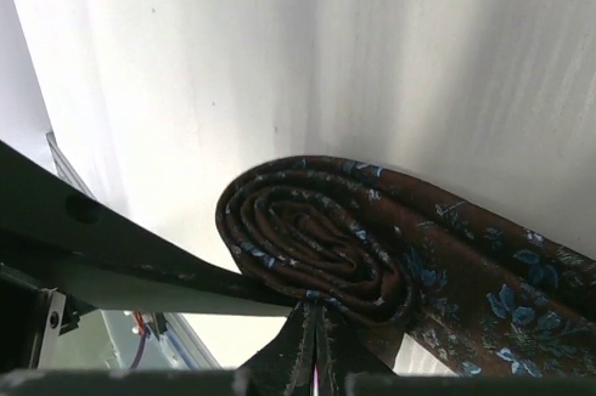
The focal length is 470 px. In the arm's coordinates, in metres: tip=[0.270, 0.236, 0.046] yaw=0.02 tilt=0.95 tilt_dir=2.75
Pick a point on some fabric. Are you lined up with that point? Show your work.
Fabric: at (364, 238)
Spot straight below the gripper: (356, 273)
Error right in the image: about -0.003 m
Error up in the image: about 0.011 m
Image right, in the arm's axes = (cos(yaw), sin(yaw)) = (cos(0.02), sin(0.02)) = (1.000, 0.020)
Image up, in the arm's axes = (-sin(yaw), cos(yaw)) = (-0.020, 1.000)
Move = error right * image right + error up * image up = -0.003 * (1.000, 0.020) + 0.011 * (-0.020, 1.000) = (-0.003, 0.011) m
New position = tip + move = (0.270, 0.236) + (-0.003, 0.011) = (0.267, 0.247) m
Distance to move = sqrt((-0.003)^2 + 0.011^2) = 0.011 m
Lined up (within 0.02 m)? 0.011 < 0.02, so yes
